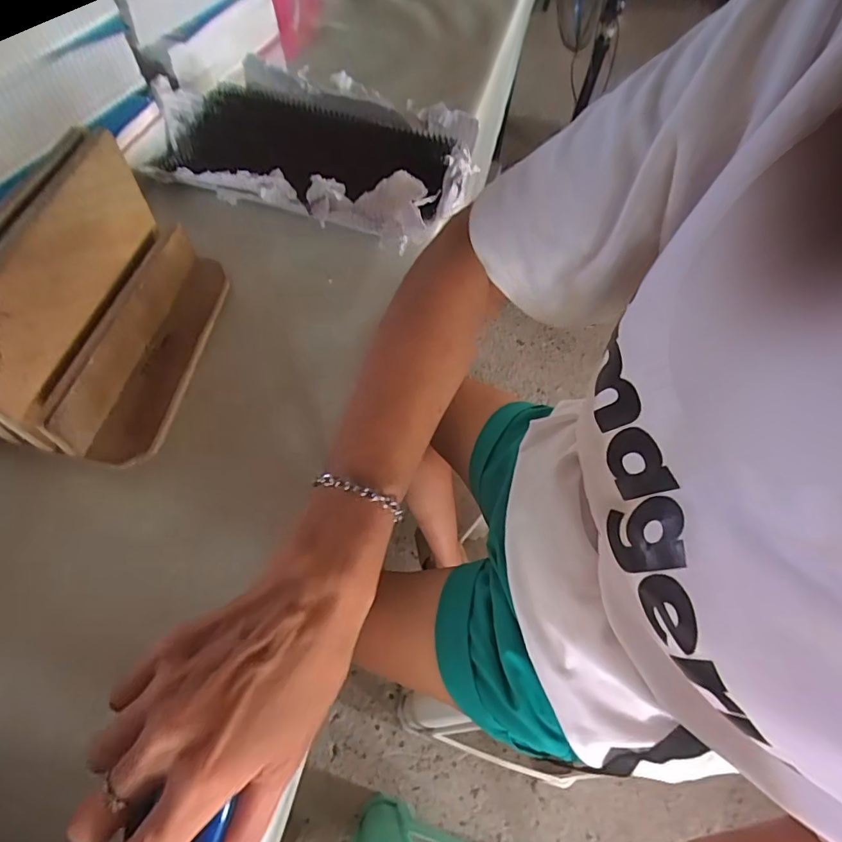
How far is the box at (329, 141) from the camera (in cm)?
49.8
